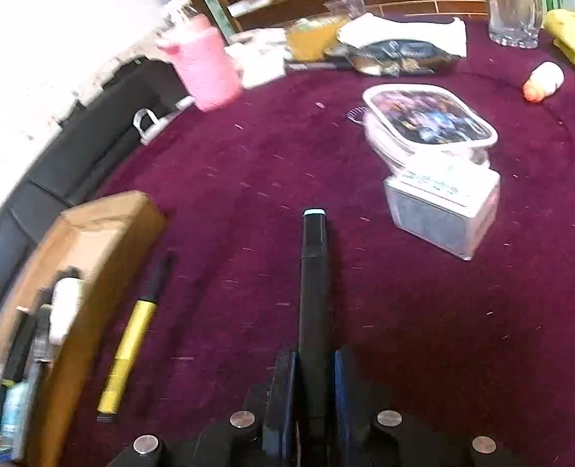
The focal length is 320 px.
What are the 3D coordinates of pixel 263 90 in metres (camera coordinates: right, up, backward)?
(-0.036, 0.202, -0.410)

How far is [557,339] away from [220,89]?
0.468 meters

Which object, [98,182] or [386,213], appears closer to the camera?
[386,213]

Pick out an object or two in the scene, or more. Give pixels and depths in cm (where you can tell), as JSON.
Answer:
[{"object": "picture-lid container", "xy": [430, 117], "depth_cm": 18.0}, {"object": "small clear box", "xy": [443, 214]}, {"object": "yellow pen", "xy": [129, 349], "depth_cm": 18.0}, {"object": "dark sofa", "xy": [52, 165], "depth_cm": 95.6}]

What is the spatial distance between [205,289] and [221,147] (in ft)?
0.609

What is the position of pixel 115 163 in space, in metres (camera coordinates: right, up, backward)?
(-0.692, 0.303, -1.115)

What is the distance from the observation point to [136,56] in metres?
1.268

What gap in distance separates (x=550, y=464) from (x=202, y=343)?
185mm

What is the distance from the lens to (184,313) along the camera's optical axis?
189mm

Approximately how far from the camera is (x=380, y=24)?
417 millimetres

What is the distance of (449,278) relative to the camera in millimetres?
137

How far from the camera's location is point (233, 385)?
0.144 metres

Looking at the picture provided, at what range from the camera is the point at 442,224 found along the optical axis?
5.30 inches

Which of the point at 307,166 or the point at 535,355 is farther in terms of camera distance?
the point at 307,166

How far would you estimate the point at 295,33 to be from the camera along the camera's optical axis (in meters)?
0.406

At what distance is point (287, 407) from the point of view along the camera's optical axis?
0.242 feet

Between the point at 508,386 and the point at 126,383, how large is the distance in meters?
0.215

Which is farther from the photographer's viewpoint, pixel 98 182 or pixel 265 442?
pixel 98 182
